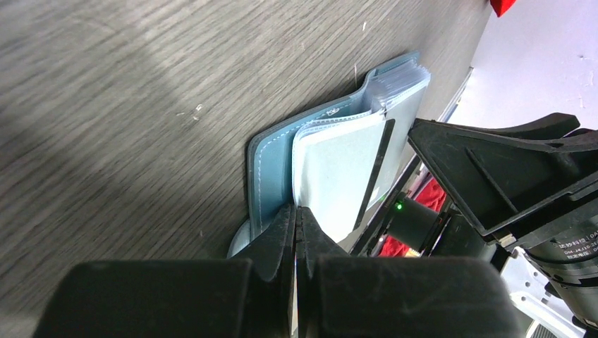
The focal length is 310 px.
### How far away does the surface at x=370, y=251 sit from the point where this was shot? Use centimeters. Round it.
Maybe 41 cm.

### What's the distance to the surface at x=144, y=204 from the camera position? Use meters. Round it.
The surface at x=144, y=204 sits about 0.08 m away.

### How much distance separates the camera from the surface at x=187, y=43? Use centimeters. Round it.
I'd say 7 cm.

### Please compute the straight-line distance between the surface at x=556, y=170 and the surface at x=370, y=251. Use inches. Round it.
Roughly 10 in in a straight line.

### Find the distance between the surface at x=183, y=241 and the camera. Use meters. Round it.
Somewhere near 0.10 m.

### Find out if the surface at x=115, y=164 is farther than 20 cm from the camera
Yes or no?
No

